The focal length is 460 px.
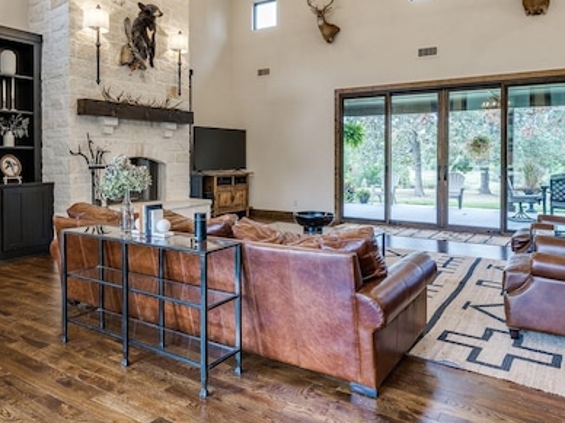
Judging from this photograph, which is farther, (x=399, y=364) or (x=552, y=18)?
(x=552, y=18)

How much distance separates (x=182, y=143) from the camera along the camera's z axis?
721cm

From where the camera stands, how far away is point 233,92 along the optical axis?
9.43 metres

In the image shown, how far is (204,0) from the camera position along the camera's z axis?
8486mm

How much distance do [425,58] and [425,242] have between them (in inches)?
118

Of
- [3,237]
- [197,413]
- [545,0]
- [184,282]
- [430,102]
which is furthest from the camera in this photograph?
[430,102]

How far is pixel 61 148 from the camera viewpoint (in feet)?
18.5

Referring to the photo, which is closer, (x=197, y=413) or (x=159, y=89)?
(x=197, y=413)

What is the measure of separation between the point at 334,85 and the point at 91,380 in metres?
6.79

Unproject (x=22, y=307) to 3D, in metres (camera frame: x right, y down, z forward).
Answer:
(-2.19, 0.80, 3.85)

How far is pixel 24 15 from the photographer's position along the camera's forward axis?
578 cm

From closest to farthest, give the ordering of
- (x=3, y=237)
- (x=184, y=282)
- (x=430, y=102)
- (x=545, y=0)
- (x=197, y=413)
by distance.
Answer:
1. (x=197, y=413)
2. (x=184, y=282)
3. (x=3, y=237)
4. (x=545, y=0)
5. (x=430, y=102)

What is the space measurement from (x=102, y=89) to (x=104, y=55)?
0.45 meters

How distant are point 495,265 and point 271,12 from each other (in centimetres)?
626

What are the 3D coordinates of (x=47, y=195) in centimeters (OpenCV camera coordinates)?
(-301, -21, 572)

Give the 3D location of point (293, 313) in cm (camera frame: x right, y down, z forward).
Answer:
(5, 56, 267)

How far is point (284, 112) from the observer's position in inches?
348

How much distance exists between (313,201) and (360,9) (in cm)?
355

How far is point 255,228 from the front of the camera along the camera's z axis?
287 centimetres

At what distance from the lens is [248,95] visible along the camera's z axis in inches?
363

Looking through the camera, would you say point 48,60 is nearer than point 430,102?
Yes

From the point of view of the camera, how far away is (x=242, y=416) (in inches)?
93.5

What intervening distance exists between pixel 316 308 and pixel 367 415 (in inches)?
21.8
